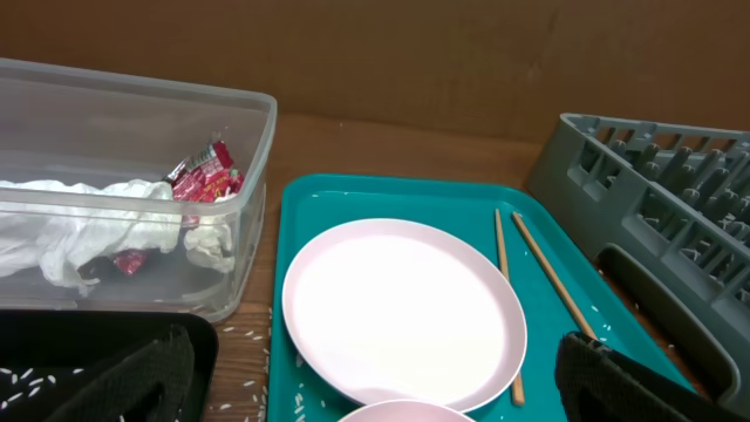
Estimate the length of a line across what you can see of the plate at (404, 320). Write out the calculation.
Actual size ≈ 18.3 cm
Edges: (283, 304), (523, 322)
Size in the image = √((523 − 283)² + (322 − 304)²) = 241 px
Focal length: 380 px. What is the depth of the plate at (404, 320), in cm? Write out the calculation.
Distance = focal length × actual size / size in the image = 380 × 18.3 / 241 = 28.9 cm
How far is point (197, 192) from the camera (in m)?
0.333
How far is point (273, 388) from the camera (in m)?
0.229
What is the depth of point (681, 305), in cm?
32.2
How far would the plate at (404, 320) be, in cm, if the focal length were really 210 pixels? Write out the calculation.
Distance = focal length × actual size / size in the image = 210 × 18.3 / 241 = 15.9 cm
